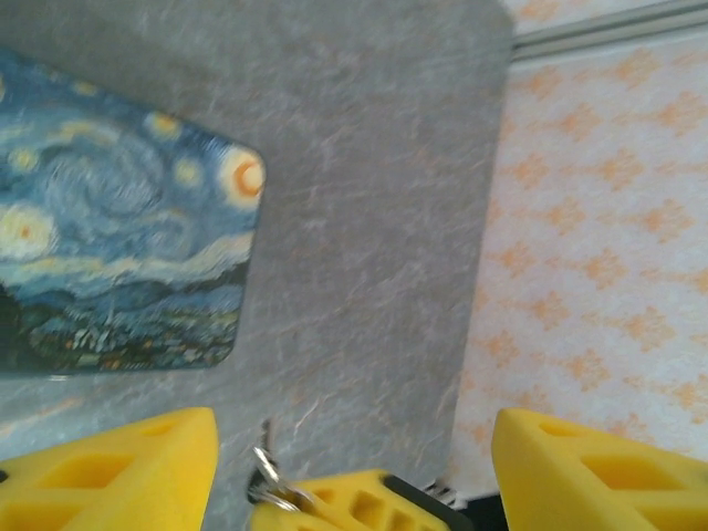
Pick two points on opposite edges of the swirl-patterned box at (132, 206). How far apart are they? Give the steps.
Real size ≈ 12.7 cm
Endpoints: (132, 103), (132, 368)
Apparent size = 368 − 103 = 265 px
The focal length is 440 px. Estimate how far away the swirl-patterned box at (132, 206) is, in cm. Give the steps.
Depth = focal length × real size / apparent size = 440 × 12.7 / 265 = 21.1 cm
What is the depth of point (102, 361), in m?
0.204
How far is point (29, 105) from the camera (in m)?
0.170
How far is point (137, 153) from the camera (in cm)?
20.3
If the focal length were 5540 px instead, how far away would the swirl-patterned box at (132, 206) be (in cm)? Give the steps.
Depth = focal length × real size / apparent size = 5540 × 12.7 / 265 = 265.5 cm
